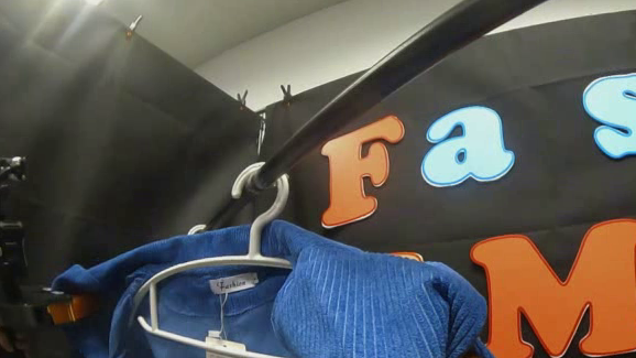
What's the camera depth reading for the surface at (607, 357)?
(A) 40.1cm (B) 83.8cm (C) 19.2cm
(A) 40.1cm
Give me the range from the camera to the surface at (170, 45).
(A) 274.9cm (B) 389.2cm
(A) 274.9cm
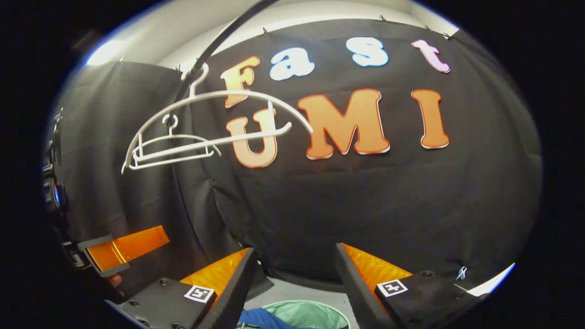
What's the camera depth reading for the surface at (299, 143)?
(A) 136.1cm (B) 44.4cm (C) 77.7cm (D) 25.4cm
(C) 77.7cm
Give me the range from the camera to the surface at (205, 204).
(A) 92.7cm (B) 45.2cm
(A) 92.7cm
